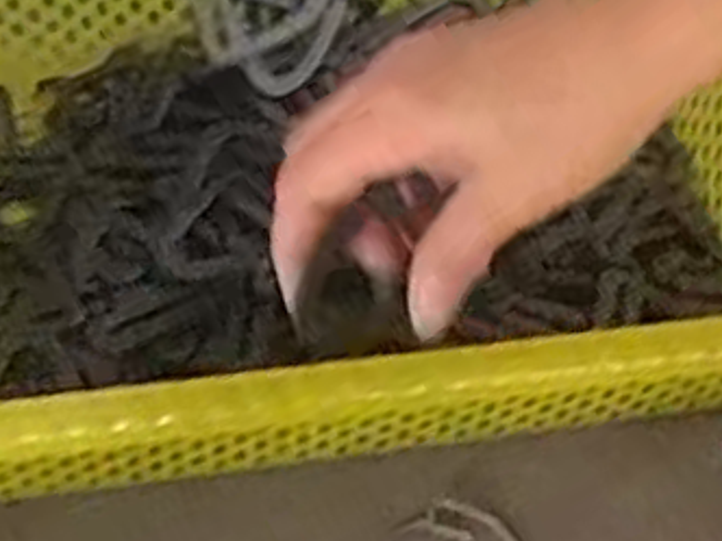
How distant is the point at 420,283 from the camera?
1.284ft

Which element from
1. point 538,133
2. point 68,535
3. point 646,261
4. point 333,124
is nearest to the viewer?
point 538,133

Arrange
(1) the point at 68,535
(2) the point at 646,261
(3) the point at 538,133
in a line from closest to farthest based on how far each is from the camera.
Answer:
(3) the point at 538,133 → (1) the point at 68,535 → (2) the point at 646,261

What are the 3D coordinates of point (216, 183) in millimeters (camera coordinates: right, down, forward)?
(-60, -36, 538)

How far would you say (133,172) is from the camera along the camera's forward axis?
0.546 m

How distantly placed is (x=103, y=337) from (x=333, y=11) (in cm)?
18.2

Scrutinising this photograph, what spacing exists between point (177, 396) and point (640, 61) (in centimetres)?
17.4

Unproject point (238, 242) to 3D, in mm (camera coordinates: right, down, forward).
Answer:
(-49, -12, 518)

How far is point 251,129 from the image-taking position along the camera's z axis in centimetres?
55.0

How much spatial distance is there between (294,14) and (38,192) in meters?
0.134

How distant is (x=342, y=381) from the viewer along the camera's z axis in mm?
417

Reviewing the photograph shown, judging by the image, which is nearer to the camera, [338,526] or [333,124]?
[333,124]

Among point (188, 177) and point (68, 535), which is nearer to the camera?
point (68, 535)

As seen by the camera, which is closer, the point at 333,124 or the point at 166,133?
the point at 333,124

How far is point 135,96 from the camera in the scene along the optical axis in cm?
56.1

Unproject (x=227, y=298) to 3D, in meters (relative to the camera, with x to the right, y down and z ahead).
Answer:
(-0.052, 0.010, 0.507)

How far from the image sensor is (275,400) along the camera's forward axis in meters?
0.416

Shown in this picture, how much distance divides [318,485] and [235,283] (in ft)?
0.274

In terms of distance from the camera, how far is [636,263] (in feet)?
1.725

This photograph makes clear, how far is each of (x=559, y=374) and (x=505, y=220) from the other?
0.273 feet

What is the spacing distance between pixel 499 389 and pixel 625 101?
12.0cm

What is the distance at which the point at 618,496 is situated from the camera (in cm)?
49.5

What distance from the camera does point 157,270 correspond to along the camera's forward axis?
512 millimetres
